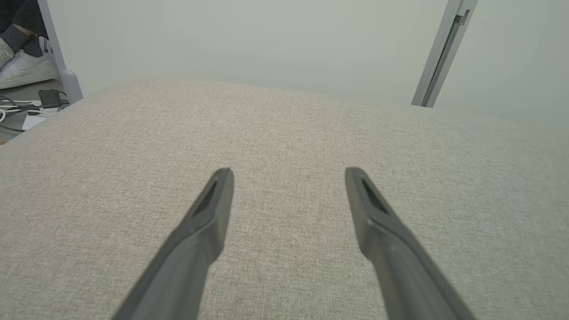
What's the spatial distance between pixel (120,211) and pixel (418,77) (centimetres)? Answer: Close to 74 centimetres.
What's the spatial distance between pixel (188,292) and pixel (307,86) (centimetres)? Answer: Close to 75 centimetres.
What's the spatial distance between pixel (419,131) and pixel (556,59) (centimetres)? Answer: Close to 62 centimetres.
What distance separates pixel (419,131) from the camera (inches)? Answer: I'd say 14 inches.
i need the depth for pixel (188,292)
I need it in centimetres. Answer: Roughly 7 centimetres from the viewpoint.
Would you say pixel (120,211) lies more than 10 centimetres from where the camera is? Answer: Yes
